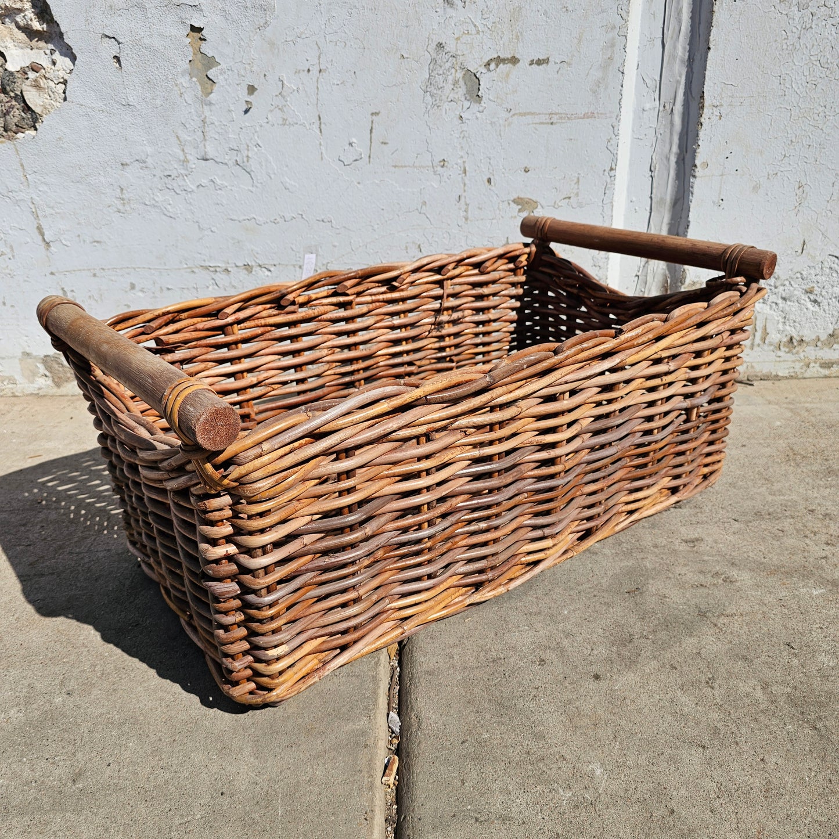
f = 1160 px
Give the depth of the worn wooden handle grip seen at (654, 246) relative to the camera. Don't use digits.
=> One hundred twenty-eight centimetres
